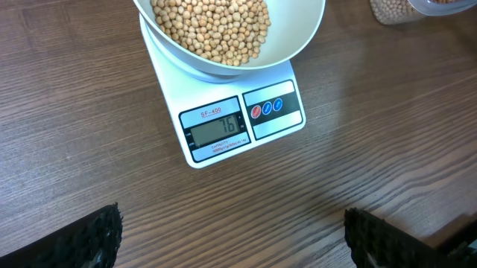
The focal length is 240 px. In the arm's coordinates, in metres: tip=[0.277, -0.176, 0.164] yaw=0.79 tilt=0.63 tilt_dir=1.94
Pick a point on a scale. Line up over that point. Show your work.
Scale: at (234, 114)
Going straight down, the gripper lands at: (193, 182)
Gap right in the picture ≈ 0.040 m
Gap up in the picture ≈ 0.075 m
Picture right, in the arm's axes = (cos(yaw), sin(yaw)) = (cos(0.79), sin(0.79)) = (0.704, 0.710)
Picture up, in the arm's axes = (-sin(yaw), cos(yaw)) = (-0.710, 0.704)
Move = gap right * picture right + gap up * picture up = 0.040 * (0.704, 0.710) + 0.075 * (-0.710, 0.704) = (-0.025, 0.081) m
Target = tip + move = (0.277, -0.176) + (-0.025, 0.081) = (0.252, -0.095) m
Length of the move = sqrt((-0.025)^2 + 0.081^2) = 0.085 m
Lined up before the move (within 0.02 m)? 0.085 >= 0.02, so no
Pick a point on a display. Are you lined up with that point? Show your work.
Display: at (214, 130)
Going straight down, the gripper lands at: (193, 182)
Gap right in the picture ≈ 0.019 m
Gap up in the picture ≈ 0.055 m
Picture right, in the arm's axes = (cos(yaw), sin(yaw)) = (cos(0.79), sin(0.79)) = (0.704, 0.710)
Picture up, in the arm's axes = (-sin(yaw), cos(yaw)) = (-0.710, 0.704)
Move = gap right * picture right + gap up * picture up = 0.019 * (0.704, 0.710) + 0.055 * (-0.710, 0.704) = (-0.026, 0.052) m
Target = tip + move = (0.277, -0.176) + (-0.026, 0.052) = (0.251, -0.124) m
Length of the move = sqrt((-0.026)^2 + 0.052^2) = 0.058 m
Lined up (within 0.02 m)? 0.058 >= 0.02, so no
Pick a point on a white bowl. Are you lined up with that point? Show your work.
White bowl: at (295, 14)
Going straight down, the gripper lands at: (193, 182)
Gap right in the picture ≈ 0.086 m
Gap up in the picture ≈ 0.166 m
Picture right, in the arm's axes = (cos(yaw), sin(yaw)) = (cos(0.79), sin(0.79)) = (0.704, 0.710)
Picture up, in the arm's axes = (-sin(yaw), cos(yaw)) = (-0.710, 0.704)
Move = gap right * picture right + gap up * picture up = 0.086 * (0.704, 0.710) + 0.166 * (-0.710, 0.704) = (-0.057, 0.178) m
Target = tip + move = (0.277, -0.176) + (-0.057, 0.178) = (0.220, 0.002) m
Length of the move = sqrt((-0.057)^2 + 0.178^2) = 0.187 m
Lined up (within 0.02 m)? 0.187 >= 0.02, so no
